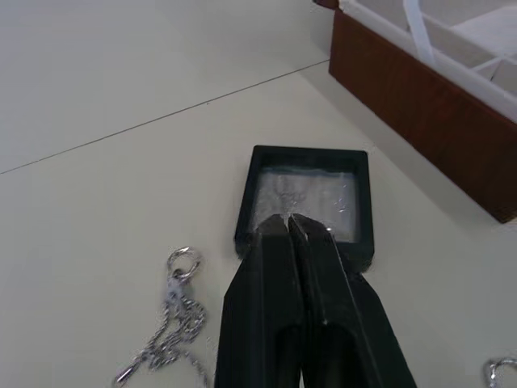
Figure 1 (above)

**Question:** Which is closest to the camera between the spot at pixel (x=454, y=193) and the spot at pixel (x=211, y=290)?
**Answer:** spot at pixel (x=211, y=290)

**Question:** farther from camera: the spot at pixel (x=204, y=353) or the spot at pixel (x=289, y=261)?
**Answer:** spot at pixel (x=204, y=353)

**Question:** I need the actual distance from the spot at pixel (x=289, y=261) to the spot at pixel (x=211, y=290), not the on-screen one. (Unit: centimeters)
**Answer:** 10.2

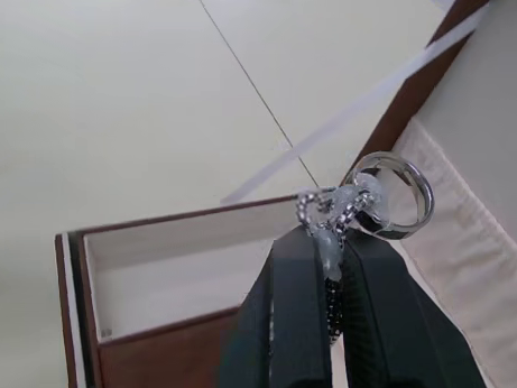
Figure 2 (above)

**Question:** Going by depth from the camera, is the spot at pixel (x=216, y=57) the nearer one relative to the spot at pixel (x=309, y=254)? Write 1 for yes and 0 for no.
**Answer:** 0

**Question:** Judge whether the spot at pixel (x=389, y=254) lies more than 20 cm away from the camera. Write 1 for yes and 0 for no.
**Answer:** 0

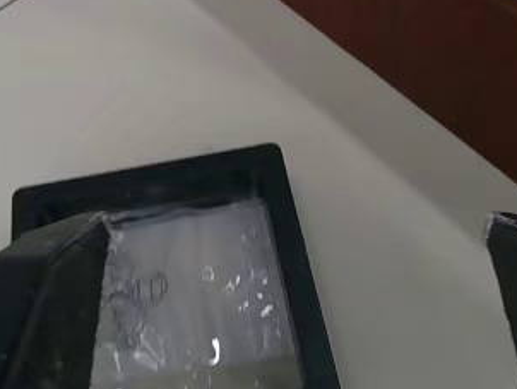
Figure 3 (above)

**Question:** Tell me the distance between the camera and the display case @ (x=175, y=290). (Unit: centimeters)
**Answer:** 16.9

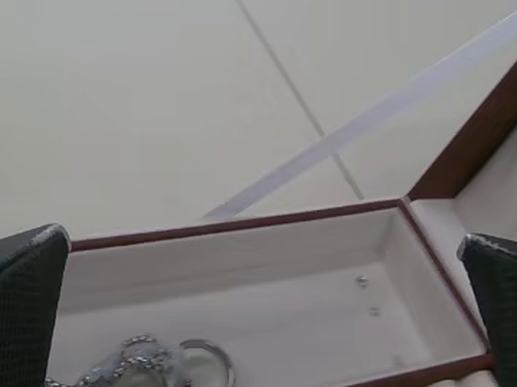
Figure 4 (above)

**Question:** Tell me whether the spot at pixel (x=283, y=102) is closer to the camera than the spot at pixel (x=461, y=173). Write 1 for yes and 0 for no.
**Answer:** 0

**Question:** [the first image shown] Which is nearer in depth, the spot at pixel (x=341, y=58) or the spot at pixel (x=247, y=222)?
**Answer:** spot at pixel (x=247, y=222)

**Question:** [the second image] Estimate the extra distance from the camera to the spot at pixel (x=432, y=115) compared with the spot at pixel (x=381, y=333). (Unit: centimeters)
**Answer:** 19.0

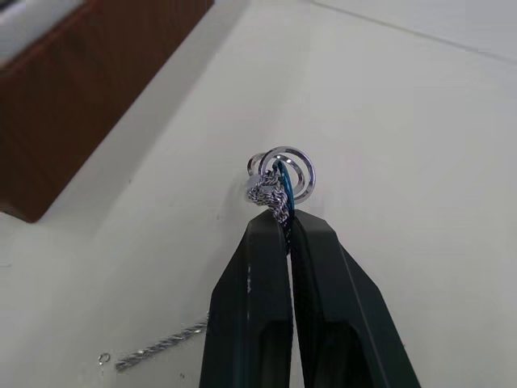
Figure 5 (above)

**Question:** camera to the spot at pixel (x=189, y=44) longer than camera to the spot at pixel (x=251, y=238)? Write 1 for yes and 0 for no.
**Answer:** 1

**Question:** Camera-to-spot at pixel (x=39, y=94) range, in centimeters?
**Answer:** 10.1

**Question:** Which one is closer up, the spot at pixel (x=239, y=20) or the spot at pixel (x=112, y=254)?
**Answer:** spot at pixel (x=112, y=254)

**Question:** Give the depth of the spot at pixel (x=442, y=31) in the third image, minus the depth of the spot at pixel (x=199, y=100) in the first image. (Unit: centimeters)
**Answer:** -9.1

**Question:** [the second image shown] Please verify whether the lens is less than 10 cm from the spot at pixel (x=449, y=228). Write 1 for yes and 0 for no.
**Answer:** 0

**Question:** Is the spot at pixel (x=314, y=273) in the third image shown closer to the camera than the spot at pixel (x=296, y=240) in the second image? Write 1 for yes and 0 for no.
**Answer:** 0

